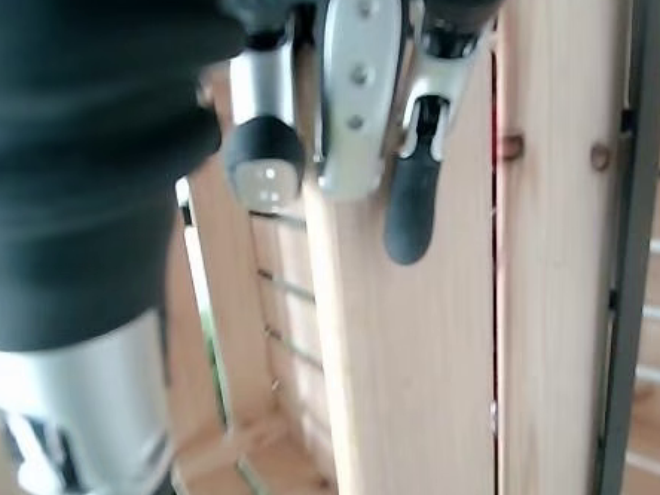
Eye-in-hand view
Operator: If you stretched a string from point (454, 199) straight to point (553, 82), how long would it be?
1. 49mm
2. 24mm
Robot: 1
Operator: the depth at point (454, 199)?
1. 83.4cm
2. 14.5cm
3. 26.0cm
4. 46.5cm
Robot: 2
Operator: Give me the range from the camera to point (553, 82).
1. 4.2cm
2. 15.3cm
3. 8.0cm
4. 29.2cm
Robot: 2
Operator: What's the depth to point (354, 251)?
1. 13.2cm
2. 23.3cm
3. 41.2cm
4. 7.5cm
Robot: 1
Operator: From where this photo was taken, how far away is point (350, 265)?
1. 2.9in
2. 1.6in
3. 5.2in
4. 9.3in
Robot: 3
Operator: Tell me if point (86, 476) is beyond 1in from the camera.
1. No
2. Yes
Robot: 2
